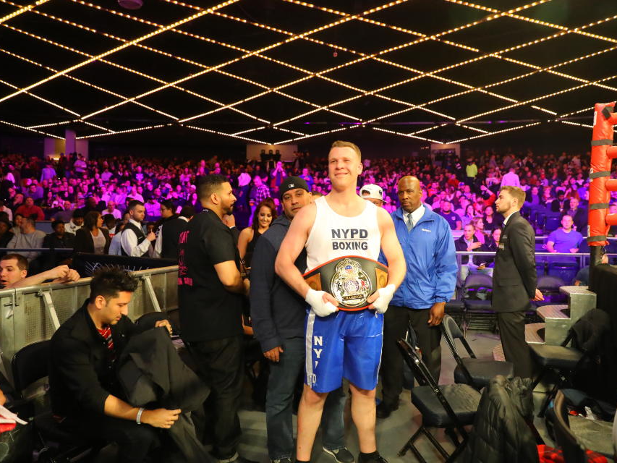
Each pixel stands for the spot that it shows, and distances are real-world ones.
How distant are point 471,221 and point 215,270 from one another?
586 cm

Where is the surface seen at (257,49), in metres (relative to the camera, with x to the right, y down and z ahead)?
(-1.18, -4.26, 10.55)

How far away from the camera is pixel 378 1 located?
810 centimetres

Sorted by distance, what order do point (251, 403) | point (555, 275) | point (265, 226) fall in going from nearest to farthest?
point (251, 403) → point (265, 226) → point (555, 275)

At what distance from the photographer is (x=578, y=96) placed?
43.0 ft

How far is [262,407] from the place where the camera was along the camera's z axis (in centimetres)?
368

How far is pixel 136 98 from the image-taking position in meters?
14.9

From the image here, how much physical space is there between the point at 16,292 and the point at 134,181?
1476 cm

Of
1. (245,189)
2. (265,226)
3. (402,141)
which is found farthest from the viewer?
(402,141)

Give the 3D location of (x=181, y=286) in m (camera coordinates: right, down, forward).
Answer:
(-0.83, 0.36, 2.95)

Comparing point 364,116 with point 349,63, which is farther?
point 364,116

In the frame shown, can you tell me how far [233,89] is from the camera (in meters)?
13.5

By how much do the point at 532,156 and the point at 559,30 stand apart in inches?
419

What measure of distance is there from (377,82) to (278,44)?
3495mm

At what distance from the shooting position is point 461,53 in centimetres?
1033

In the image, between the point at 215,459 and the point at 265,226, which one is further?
the point at 265,226

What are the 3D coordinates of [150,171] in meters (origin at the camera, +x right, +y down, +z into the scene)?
(-6.46, -2.48, 18.52)

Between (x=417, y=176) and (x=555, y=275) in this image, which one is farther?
(x=417, y=176)

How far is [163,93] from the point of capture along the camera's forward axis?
14.2 meters

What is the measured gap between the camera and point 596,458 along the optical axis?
1748 millimetres

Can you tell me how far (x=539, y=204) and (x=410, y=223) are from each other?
33.9 ft

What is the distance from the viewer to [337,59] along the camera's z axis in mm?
11029

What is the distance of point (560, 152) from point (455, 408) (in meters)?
19.7
